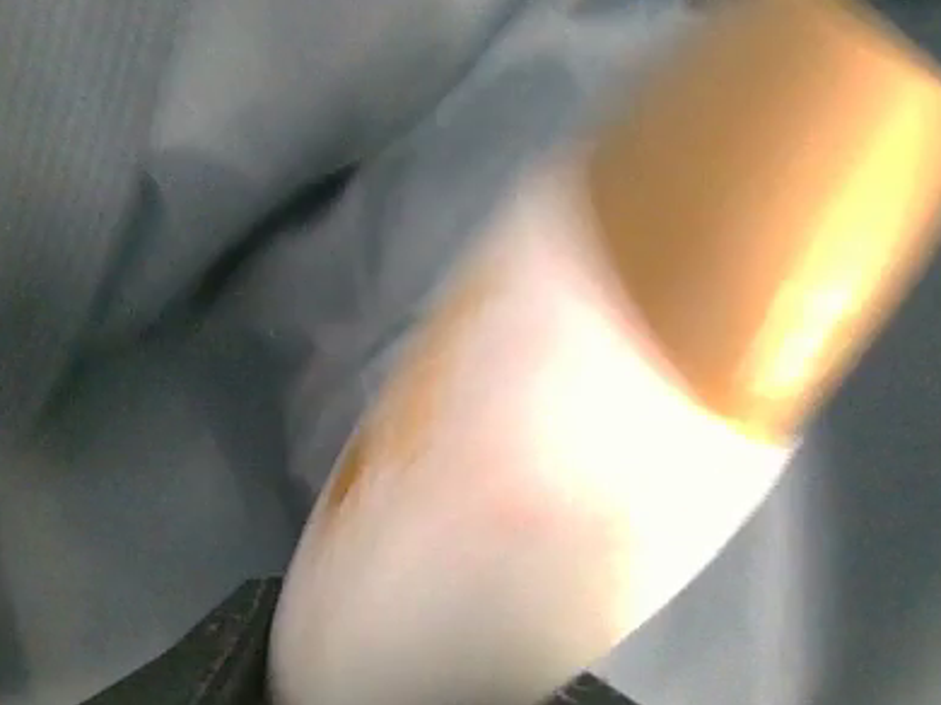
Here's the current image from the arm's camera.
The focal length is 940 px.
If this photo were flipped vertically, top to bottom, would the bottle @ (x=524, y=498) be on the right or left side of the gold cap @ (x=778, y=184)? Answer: left
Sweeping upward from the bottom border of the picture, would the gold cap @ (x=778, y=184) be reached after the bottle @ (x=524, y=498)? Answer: yes
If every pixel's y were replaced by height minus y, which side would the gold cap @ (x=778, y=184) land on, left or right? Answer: right
